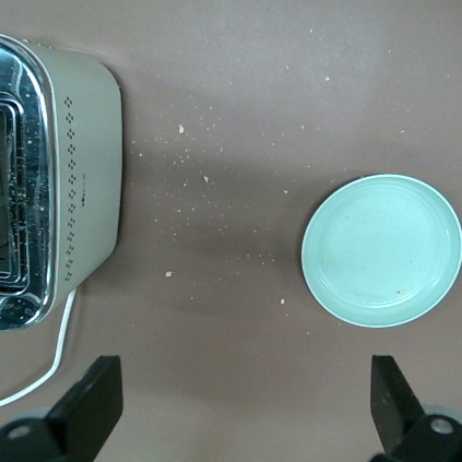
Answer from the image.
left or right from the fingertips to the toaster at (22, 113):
Left
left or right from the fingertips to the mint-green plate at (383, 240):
Right
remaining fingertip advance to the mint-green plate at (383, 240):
36.6 cm
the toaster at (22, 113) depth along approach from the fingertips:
16.3 cm
